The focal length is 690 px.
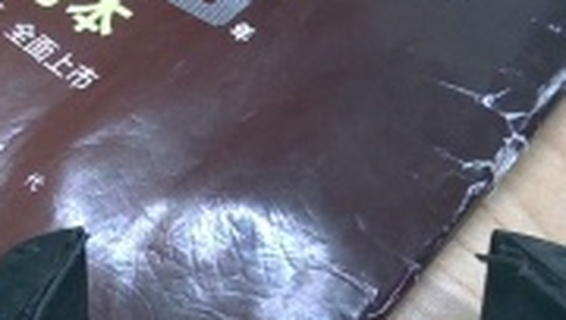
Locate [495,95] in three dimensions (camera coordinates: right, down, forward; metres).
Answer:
(0.041, -0.012, 0.140)

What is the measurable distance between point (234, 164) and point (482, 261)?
1.89 inches

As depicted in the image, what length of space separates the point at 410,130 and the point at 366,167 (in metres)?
0.013

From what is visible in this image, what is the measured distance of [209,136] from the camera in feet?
0.440

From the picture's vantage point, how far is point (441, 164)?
0.130 metres

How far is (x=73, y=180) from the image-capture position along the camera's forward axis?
0.415 ft

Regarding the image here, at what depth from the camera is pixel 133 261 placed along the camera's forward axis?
11.6 centimetres

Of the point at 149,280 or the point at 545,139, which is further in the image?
the point at 545,139

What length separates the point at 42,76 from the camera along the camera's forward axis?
0.143 meters

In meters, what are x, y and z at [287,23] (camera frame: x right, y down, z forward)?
(0.001, -0.029, 0.153)

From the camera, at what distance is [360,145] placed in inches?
5.22

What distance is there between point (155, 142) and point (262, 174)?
0.073 feet

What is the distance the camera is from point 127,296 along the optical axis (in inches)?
4.42

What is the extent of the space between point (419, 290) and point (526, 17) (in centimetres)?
6.9

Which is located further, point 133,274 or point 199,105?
point 199,105

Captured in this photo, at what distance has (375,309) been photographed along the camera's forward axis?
0.113 meters

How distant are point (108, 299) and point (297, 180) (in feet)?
0.133

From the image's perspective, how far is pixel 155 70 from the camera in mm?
144

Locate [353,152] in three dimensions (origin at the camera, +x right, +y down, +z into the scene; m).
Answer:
(0.013, -0.001, 0.131)

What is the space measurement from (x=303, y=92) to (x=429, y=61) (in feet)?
0.089

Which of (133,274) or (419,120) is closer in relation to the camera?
(133,274)
